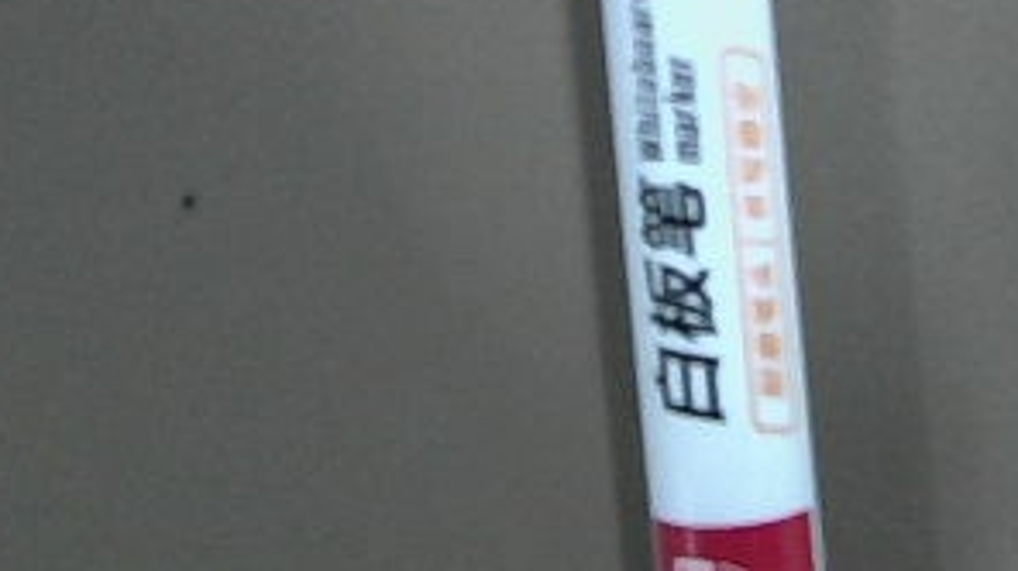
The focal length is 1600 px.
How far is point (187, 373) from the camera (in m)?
0.151
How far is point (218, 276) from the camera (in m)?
0.151
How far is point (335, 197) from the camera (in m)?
0.151
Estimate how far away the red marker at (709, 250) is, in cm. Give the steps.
Physical span ≈ 1.4 cm
Edges: (626, 259), (791, 243)
Span in pixels = √((791 − 626)² + (259 − 243)²) = 166 px
Distance = focal length × physical span / span in pixels = 1600 × 1.4 / 166 = 13.5 cm
